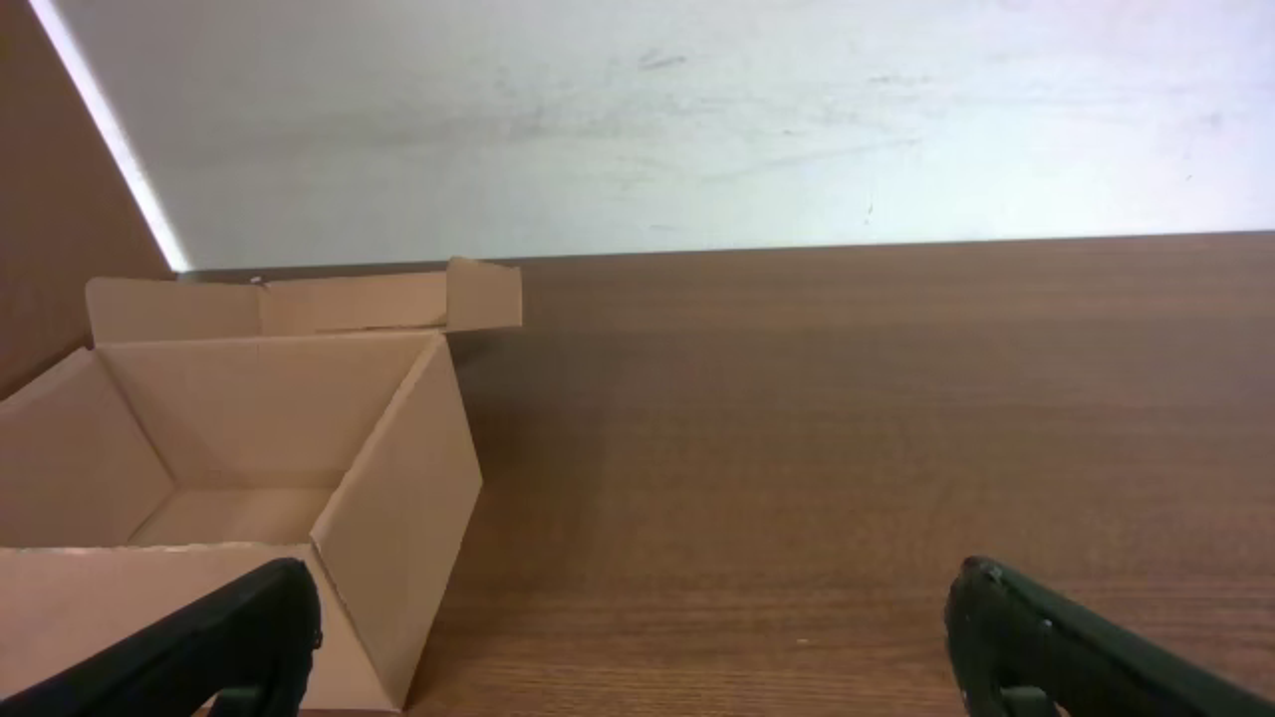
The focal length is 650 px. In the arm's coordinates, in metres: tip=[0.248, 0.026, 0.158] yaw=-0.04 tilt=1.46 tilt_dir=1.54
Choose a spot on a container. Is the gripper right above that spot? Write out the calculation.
Container: at (238, 478)
Where the gripper would land: below the picture
Offset right in the picture ≈ -0.247 m
Offset up in the picture ≈ 0.215 m
Picture right, in the arm's axes = (cos(yaw), sin(yaw)) = (cos(-0.04), sin(-0.04)) = (0.999, -0.040)
Picture up, in the arm's axes = (-sin(yaw), cos(yaw)) = (0.040, 0.999)
Move = offset right · picture right + offset up · picture up = -0.247 · (0.999, -0.040) + 0.215 · (0.040, 0.999) = (-0.238, 0.225) m
New position = tip + move = (0.248, 0.026) + (-0.238, 0.225) = (0.010, 0.251) m
Length of the move = √((-0.238)² + 0.225²) = 0.328 m
Lined up (within 0.02 m)? 0.328 ≥ 0.02, so no
